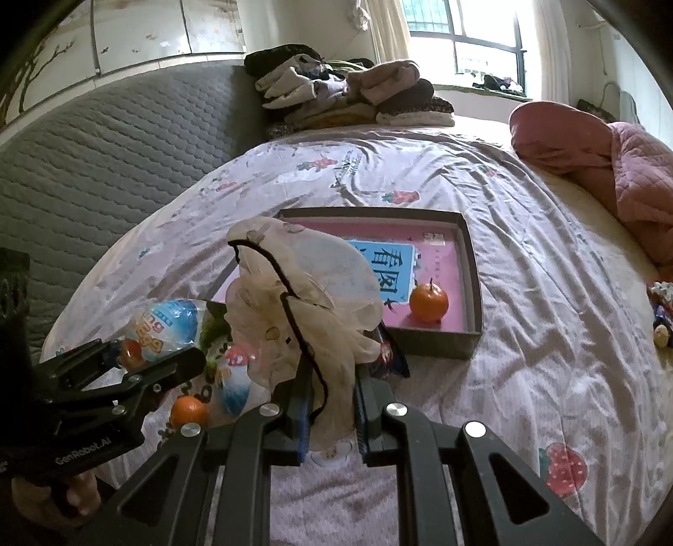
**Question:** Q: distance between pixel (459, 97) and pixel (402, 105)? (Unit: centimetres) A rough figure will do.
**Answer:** Best guess: 173cm.

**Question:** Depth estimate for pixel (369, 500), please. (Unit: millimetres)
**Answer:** I'd say 142mm.

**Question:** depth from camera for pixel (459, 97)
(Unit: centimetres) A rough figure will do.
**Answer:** Close to 182cm.

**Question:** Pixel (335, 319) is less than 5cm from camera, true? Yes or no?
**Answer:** no

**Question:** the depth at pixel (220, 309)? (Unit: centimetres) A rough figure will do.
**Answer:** Close to 27cm.

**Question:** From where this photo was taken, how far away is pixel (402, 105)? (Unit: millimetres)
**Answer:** It's 930mm away.

